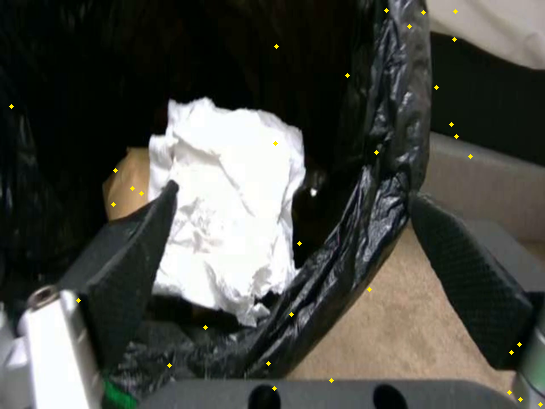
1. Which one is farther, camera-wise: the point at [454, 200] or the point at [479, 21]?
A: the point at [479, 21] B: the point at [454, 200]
B
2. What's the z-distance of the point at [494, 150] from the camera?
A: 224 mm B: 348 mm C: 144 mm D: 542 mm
D
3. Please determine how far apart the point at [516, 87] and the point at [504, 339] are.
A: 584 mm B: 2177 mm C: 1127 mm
A
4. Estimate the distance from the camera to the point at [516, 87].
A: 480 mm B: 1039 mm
A
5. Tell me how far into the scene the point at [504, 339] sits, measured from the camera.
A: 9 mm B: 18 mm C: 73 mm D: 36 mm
C
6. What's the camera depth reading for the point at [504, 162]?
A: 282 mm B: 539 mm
B
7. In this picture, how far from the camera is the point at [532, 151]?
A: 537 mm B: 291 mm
A
